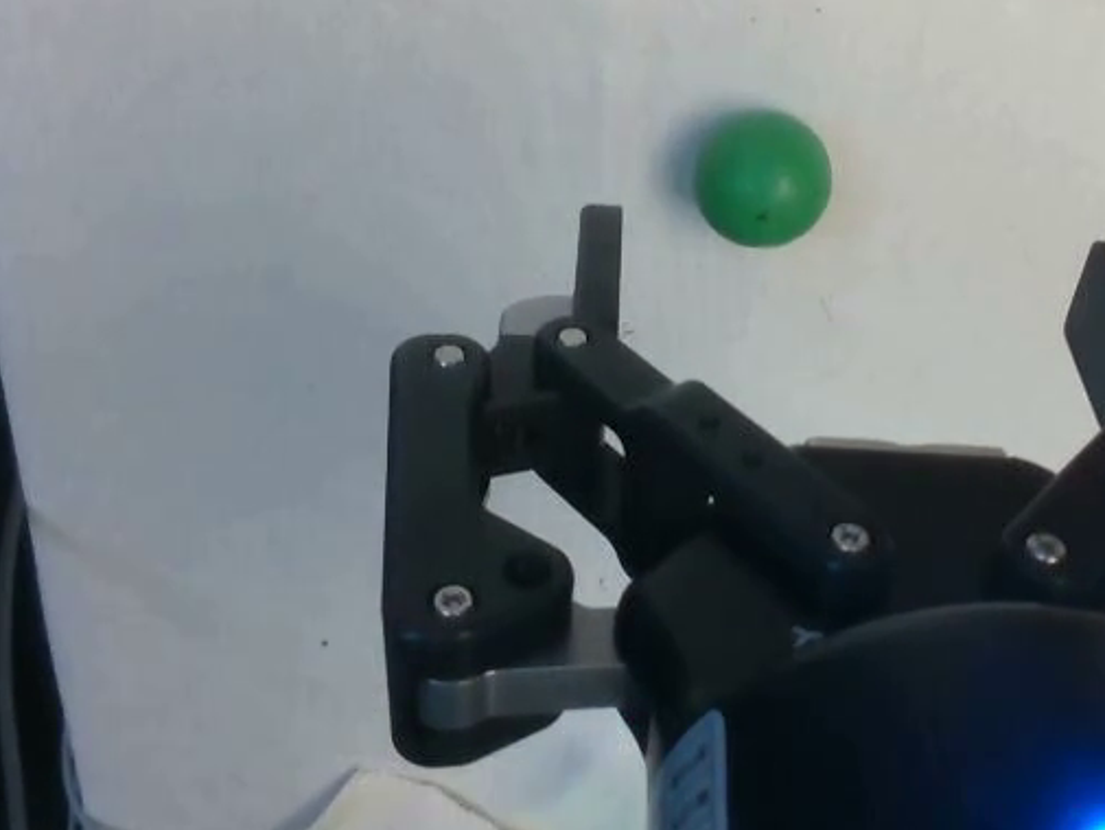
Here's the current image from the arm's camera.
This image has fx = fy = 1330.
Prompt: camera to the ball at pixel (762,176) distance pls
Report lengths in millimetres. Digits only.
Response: 410

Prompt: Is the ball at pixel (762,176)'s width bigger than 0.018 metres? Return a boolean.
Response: true

